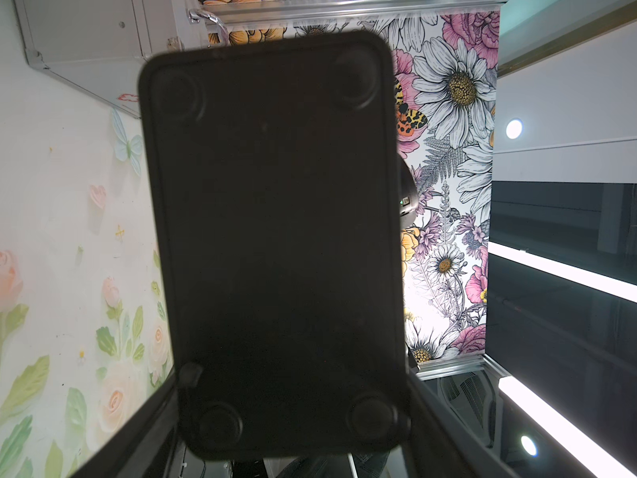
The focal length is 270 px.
[request] How far away does pixel (284, 110) sit from the point where this was shot?
[reply] 7.1 centimetres
[request] If I'm looking through this camera, how far away is pixel (73, 97)?
[reply] 32.3 centimetres
[request] I'd like the distance from the camera to pixel (79, 306).
[reply] 29.7 centimetres
[request] Pixel (273, 274) is how far from the camera?
[reply] 7.8 centimetres
[request] Is pixel (446, 271) nearer than 61 centimetres to the camera or not? (Y/N)
[reply] N
[request] For this image, determine the depth of pixel (292, 279).
[reply] 7.8 centimetres
